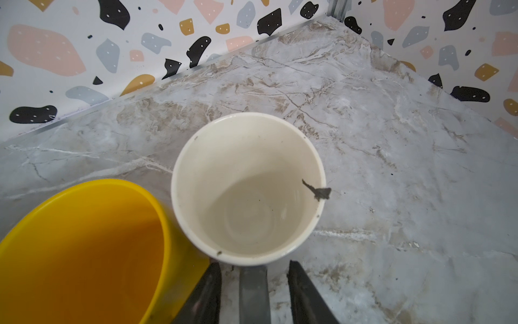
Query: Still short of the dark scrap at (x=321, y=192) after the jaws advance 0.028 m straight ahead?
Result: No.
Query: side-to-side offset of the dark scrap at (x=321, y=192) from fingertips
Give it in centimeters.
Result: The lateral shift required before the jaws line up with the dark scrap at (x=321, y=192) is 3.3 cm right.
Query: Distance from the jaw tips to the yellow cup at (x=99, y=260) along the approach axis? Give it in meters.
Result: Ignoring sideways offset, the yellow cup at (x=99, y=260) is ahead of the fingertips along the gripper's pointing direction by 0.026 m.
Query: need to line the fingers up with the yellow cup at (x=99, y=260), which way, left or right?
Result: The lateral correction needed for the yellow cup at (x=99, y=260) is to the left.
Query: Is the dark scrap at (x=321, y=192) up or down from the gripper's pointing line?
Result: In gripper coordinates, pointing straight at the dark scrap at (x=321, y=192) requires the gripper to move up.
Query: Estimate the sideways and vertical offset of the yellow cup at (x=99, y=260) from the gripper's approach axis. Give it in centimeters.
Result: To line the gripper up with the yellow cup at (x=99, y=260) in its own frame, it should move 10.7 cm left and 2.1 cm down.
